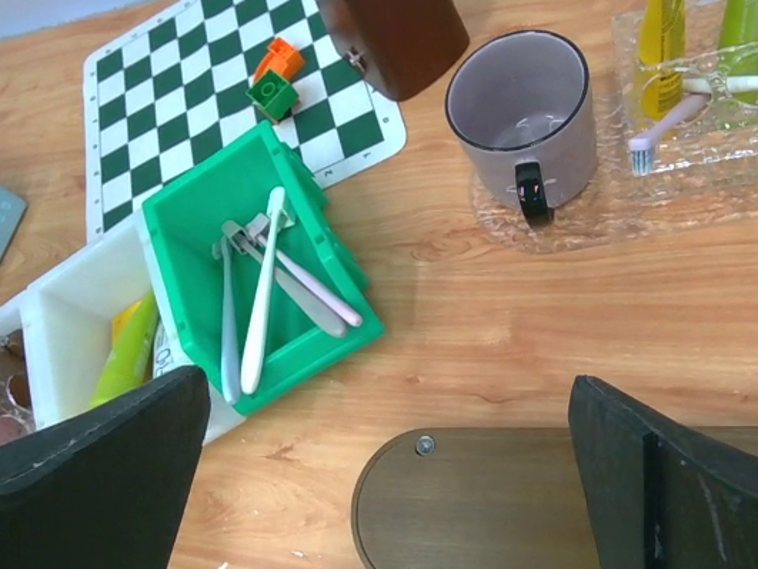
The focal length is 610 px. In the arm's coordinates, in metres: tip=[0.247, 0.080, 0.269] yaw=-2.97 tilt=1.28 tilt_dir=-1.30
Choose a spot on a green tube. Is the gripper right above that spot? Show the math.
Green tube: at (755, 0)
Where the gripper would land: (541, 482)
Error right in the picture ≈ 0.144 m
Error up in the picture ≈ 0.225 m
Picture right, in the arm's axes = (cos(yaw), sin(yaw)) = (cos(-2.97), sin(-2.97)) = (-0.985, -0.171)
Picture up, in the arm's axes = (-sin(yaw), cos(yaw)) = (0.171, -0.985)
Move = error right * picture right + error up * picture up = 0.144 * (-0.985, -0.171) + 0.225 * (0.171, -0.985) = (-0.103, -0.246) m
New position = tip + move = (0.247, 0.080) + (-0.103, -0.246) = (0.144, -0.166) m
Length of the move = sqrt((-0.103)^2 + (-0.246)^2) = 0.267 m
Lined up (within 0.02 m)? 0.267 >= 0.02, so no
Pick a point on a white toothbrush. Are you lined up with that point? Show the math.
White toothbrush: at (254, 340)
Where the gripper would land: (541, 482)
Error right in the picture ≈ -0.184 m
Error up in the picture ≈ 0.100 m
Picture right, in the arm's axes = (cos(yaw), sin(yaw)) = (cos(-2.97), sin(-2.97)) = (-0.985, -0.171)
Picture up, in the arm's axes = (-sin(yaw), cos(yaw)) = (0.171, -0.985)
Move = error right * picture right + error up * picture up = -0.184 * (-0.985, -0.171) + 0.100 * (0.171, -0.985) = (0.198, -0.067) m
New position = tip + move = (0.247, 0.080) + (0.198, -0.067) = (0.445, 0.013) m
Length of the move = sqrt(0.198^2 + (-0.067)^2) = 0.209 m
Lined up (within 0.02 m)? 0.209 >= 0.02, so no
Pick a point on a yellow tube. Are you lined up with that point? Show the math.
Yellow tube: at (663, 33)
Where the gripper would land: (541, 482)
Error right in the picture ≈ 0.100 m
Error up in the picture ≈ 0.223 m
Picture right, in the arm's axes = (cos(yaw), sin(yaw)) = (cos(-2.97), sin(-2.97)) = (-0.985, -0.171)
Picture up, in the arm's axes = (-sin(yaw), cos(yaw)) = (0.171, -0.985)
Move = error right * picture right + error up * picture up = 0.100 * (-0.985, -0.171) + 0.223 * (0.171, -0.985) = (-0.060, -0.237) m
New position = tip + move = (0.247, 0.080) + (-0.060, -0.237) = (0.187, -0.157) m
Length of the move = sqrt((-0.060)^2 + (-0.237)^2) = 0.244 m
Lined up (within 0.02 m)? 0.244 >= 0.02, so no
